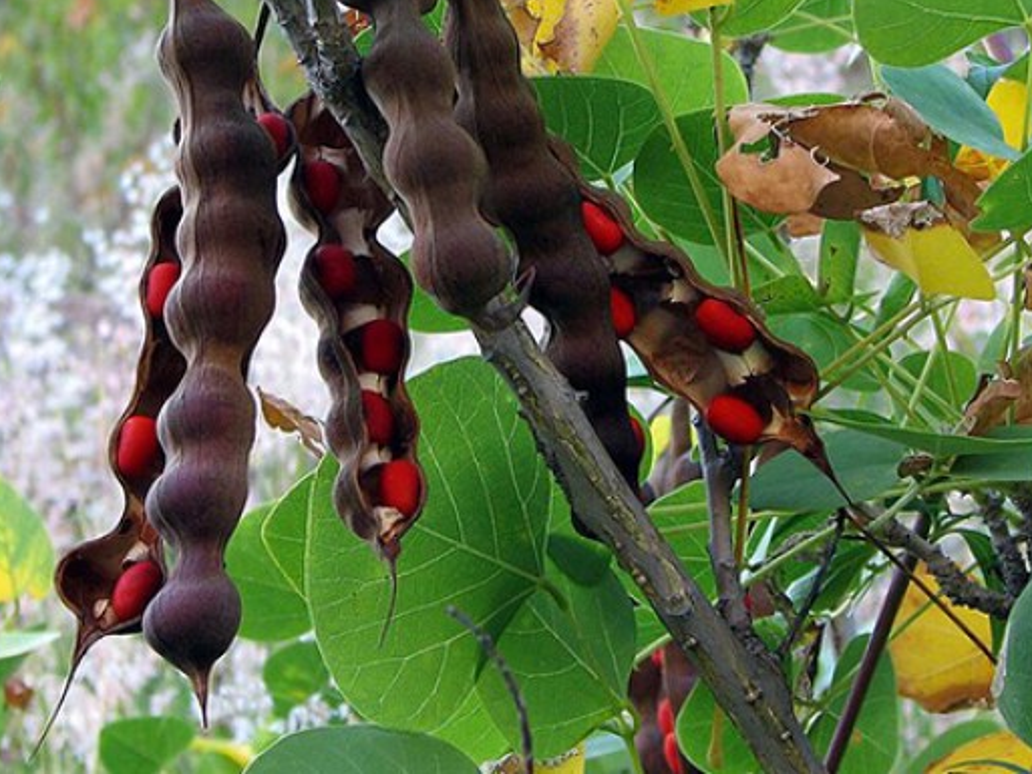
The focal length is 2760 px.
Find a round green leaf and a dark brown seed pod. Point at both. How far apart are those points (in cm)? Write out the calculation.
Round green leaf: pixel (435, 555), depth ~ 64.0 cm
Dark brown seed pod: pixel (210, 318), depth ~ 56.1 cm
Gap across the image ~ 7.2 cm
Depth gap = 64.0 - 56.1 = 7.9 cm
Distance = sqrt(gap across the image**2 + depth gap**2) = sqrt(7.2**2 + 7.9**2) = 10.7 cm
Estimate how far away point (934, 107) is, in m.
0.604
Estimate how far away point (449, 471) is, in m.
0.643
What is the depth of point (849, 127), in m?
0.602
